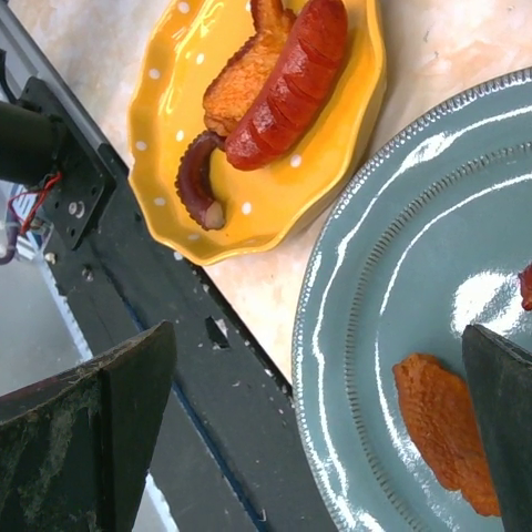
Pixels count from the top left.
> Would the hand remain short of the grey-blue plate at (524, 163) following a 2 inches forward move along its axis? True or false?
true
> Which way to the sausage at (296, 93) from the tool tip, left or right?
left
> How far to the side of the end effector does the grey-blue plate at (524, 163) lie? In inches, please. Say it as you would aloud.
three inches to the right
